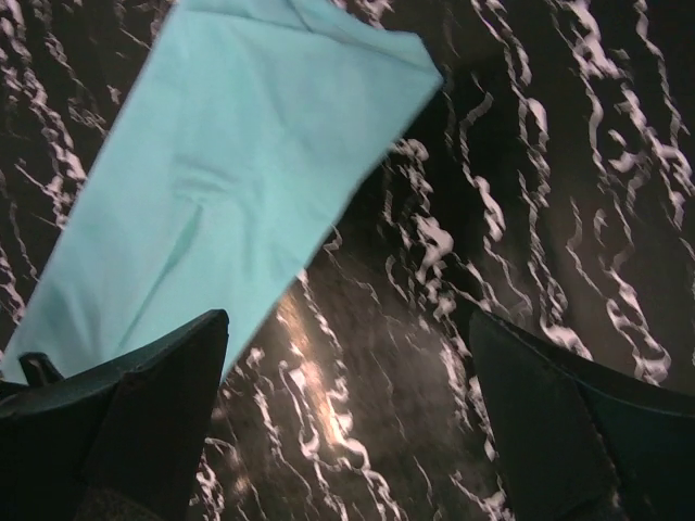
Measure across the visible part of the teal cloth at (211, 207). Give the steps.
Actual span ≈ 23.1 cm
Edge pixels: (101, 153), (310, 256)
Span in the image = √((310 − 101)² + (256 − 153)²) = 233 px
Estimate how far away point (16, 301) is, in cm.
45.8
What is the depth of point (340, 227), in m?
0.387
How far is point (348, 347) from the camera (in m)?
0.404
